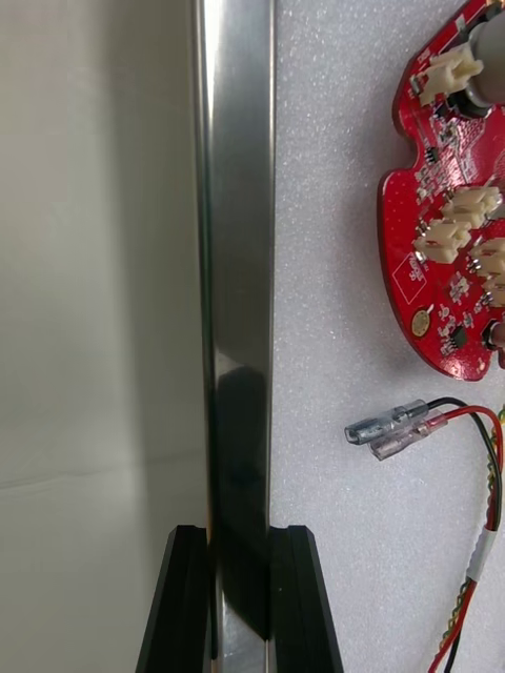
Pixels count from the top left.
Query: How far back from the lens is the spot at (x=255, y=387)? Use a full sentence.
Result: In camera coordinates, the spot at (x=255, y=387) has a depth of 82 mm.
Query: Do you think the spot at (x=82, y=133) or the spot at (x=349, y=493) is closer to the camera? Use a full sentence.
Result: In the comparison between the spot at (x=82, y=133) and the spot at (x=349, y=493), the closer to the camera is the spot at (x=82, y=133).
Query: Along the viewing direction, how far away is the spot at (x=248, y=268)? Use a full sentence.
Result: In camera coordinates, the spot at (x=248, y=268) has a depth of 76 mm.
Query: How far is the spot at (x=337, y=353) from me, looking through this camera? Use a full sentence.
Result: The distance between the lens and the spot at (x=337, y=353) is 140 mm.
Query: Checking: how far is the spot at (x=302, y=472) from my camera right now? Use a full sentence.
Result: In camera coordinates, the spot at (x=302, y=472) has a depth of 151 mm.
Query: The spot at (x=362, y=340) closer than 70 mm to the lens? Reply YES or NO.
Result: NO
